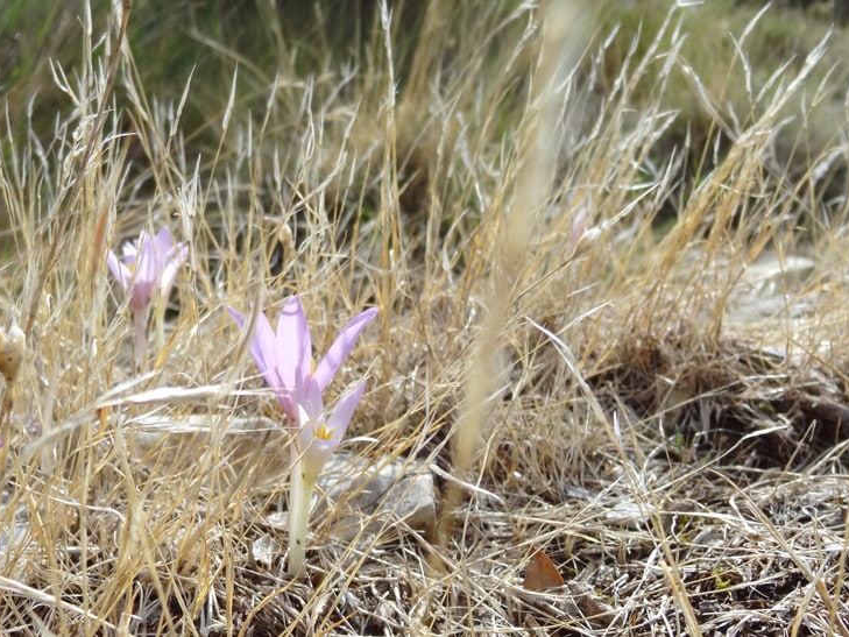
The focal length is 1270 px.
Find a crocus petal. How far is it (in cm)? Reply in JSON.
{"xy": [267, 358], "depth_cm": 34.8}
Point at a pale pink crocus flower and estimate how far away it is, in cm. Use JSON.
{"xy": [304, 403], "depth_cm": 35.3}
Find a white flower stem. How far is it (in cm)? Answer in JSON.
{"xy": [299, 512], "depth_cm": 36.8}
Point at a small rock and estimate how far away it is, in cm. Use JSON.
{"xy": [375, 496], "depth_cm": 43.3}
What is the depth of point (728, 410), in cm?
52.0
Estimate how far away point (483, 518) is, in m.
0.442
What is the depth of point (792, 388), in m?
0.512
